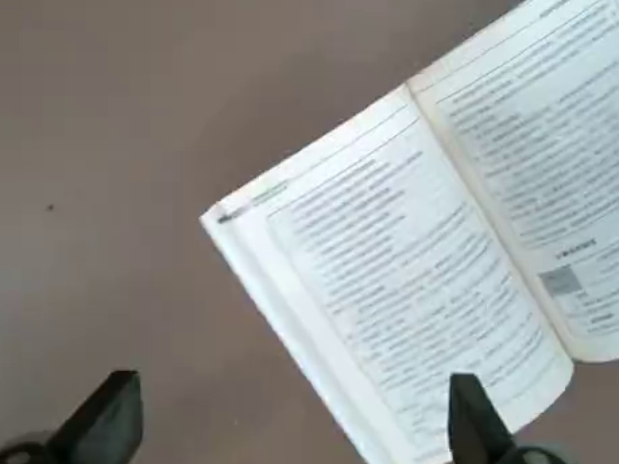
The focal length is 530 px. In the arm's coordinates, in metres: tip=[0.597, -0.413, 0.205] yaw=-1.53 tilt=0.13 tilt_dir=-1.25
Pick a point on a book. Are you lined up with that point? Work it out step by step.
Book: pixel (534, 211)
Going straight down, the gripper lands at: (283, 262)
Offset right in the picture ≈ 0.167 m
Offset up in the picture ≈ 0.033 m
Picture right, in the arm's axes = (cos(yaw), sin(yaw)) = (cos(-1.53), sin(-1.53)) = (0.041, -0.999)
Picture up, in the arm's axes = (-sin(yaw), cos(yaw)) = (0.999, 0.041)
Move = offset right · picture right + offset up · picture up = 0.167 · (0.041, -0.999) + 0.033 · (0.999, 0.041) = (0.040, -0.165) m
New position = tip + move = (0.597, -0.413) + (0.040, -0.165) = (0.637, -0.578) m
Length of the move = √(0.040² + (-0.165)²) = 0.170 m
Lined up (within 0.02 m)? 0.170 ≥ 0.02, so no
